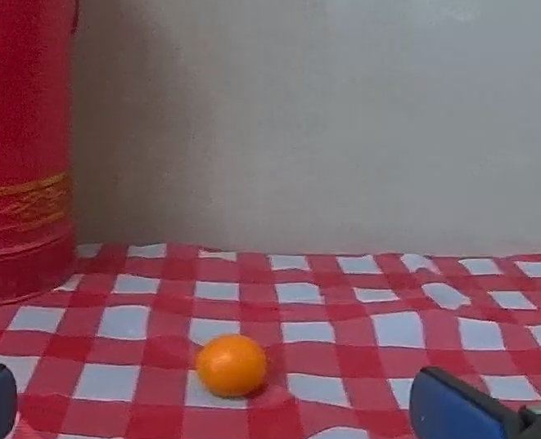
Input: Estimate how far the surface at x=124, y=96 lies from the surface at x=500, y=419 in the physical scene. Answer in a sentence.
Output: Measured in 3D, the distance from the surface at x=500, y=419 to the surface at x=124, y=96 is 17.8 in.
Input: Given the surface at x=406, y=181 and the surface at x=500, y=419, return the one farther from the camera. Answer in a sentence.
Output: Of the surface at x=406, y=181 and the surface at x=500, y=419, the one farther from the camera is the surface at x=406, y=181.
Input: Depth to the surface at x=101, y=232, please. Answer in a sentence.
Output: Along the camera's viewing axis, the surface at x=101, y=232 is 20.6 in out.
